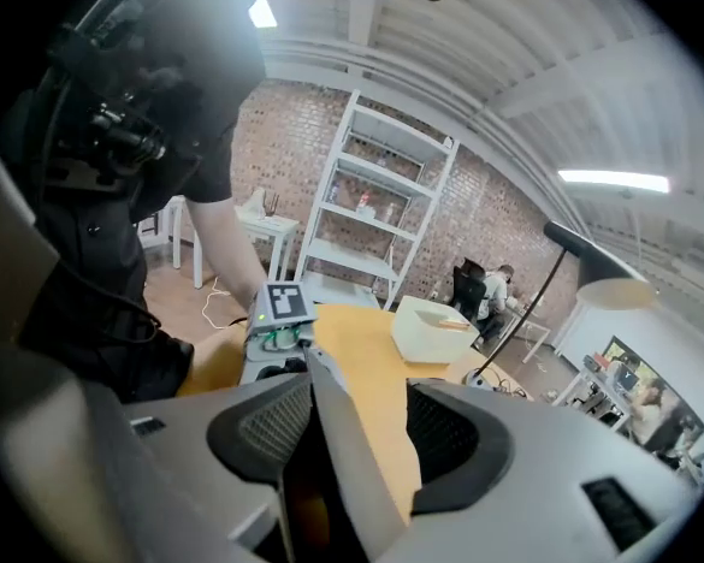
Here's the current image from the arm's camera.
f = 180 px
Operator: Tell me the distance from the viewpoint to point (500, 357).
Robot: 6.8 ft.
Operator: Guess how far point (420, 207) is from the lens.
Robot: 7.0 ft.
Operator: I want to know how far point (338, 306) is from the camera.
Robot: 2.0 ft.
Operator: point (450, 219) or point (250, 350) nearer to camera
Robot: Point (250, 350).
Operator: Camera-wise, point (453, 368) or point (350, 272), which is closer?
Robot: Point (453, 368).
